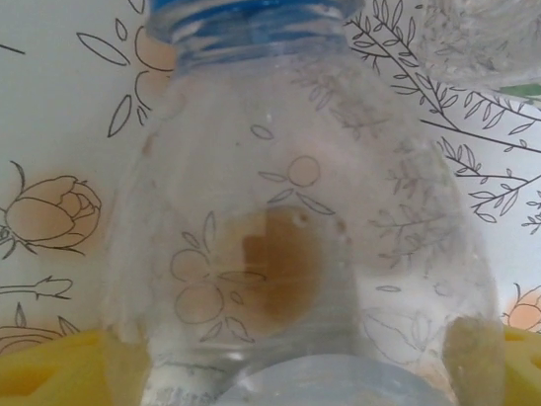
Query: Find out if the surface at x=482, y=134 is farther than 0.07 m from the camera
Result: yes
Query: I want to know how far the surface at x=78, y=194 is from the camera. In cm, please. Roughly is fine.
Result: 9 cm
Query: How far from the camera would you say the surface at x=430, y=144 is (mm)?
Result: 103 mm
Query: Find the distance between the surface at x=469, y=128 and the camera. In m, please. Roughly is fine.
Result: 0.10 m
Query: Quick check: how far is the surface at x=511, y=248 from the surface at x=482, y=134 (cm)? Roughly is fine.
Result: 4 cm
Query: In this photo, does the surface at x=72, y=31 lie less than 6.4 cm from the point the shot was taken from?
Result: no
